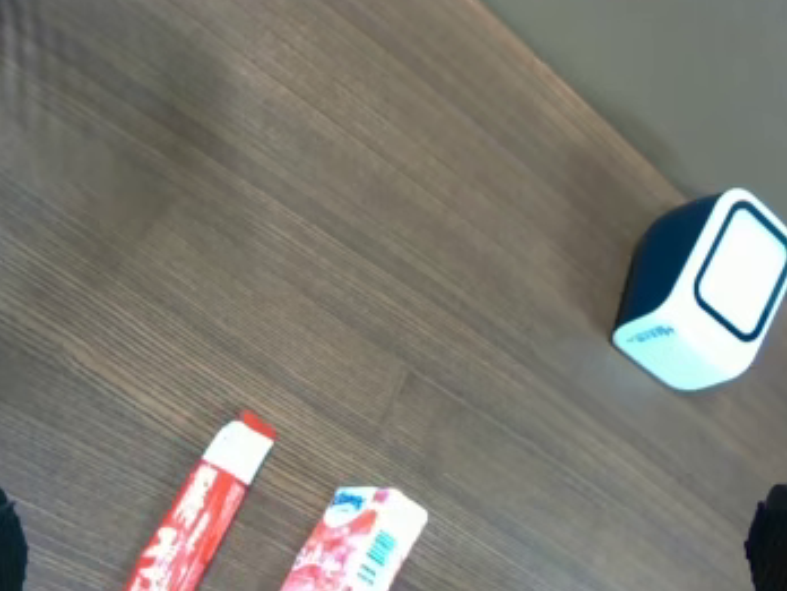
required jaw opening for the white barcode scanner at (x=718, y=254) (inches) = 4
